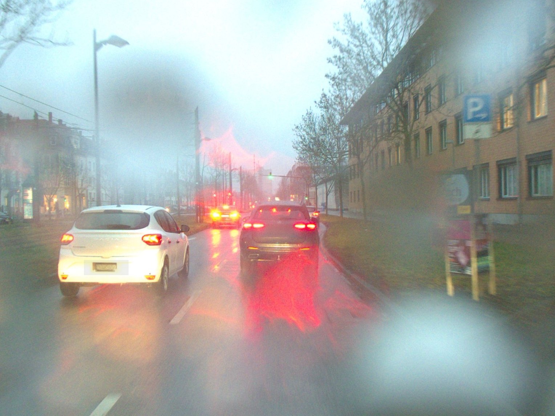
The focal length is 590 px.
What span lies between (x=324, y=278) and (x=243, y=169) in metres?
2.91

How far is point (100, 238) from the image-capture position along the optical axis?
29.1ft

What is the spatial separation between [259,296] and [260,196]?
6.85 feet

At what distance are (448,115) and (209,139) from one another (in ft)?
118

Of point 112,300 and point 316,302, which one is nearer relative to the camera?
point 112,300

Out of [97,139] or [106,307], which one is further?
[97,139]

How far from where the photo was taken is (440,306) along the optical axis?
8160 mm

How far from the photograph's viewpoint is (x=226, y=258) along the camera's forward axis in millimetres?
12883

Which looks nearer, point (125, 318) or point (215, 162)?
point (125, 318)

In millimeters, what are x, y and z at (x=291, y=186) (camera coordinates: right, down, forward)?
(318, -450, 12905)

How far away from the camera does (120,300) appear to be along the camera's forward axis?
8.86 m

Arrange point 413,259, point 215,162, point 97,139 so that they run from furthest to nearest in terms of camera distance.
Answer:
1. point 215,162
2. point 97,139
3. point 413,259

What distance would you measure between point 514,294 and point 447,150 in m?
2.30

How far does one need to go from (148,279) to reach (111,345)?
1.06m

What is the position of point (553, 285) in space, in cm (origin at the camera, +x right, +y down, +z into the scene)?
(457, 123, 967)

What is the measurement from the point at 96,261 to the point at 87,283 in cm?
33

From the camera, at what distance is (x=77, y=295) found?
8904 mm

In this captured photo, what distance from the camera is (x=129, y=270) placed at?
887cm

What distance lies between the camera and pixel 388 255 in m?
16.0

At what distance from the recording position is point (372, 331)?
7366mm

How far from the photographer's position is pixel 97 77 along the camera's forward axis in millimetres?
17810

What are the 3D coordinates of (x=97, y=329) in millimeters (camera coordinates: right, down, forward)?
(-2667, 1713, 8713)

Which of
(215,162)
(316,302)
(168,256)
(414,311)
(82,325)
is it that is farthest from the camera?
(215,162)
